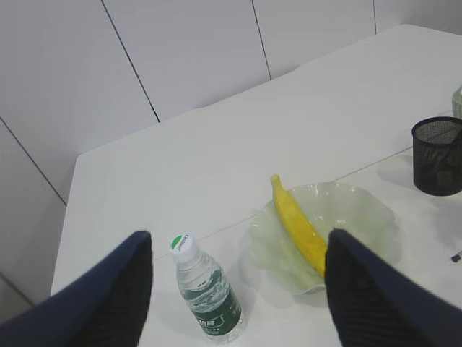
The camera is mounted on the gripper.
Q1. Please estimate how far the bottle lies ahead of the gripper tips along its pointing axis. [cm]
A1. about 24.1 cm

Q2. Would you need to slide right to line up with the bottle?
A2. no

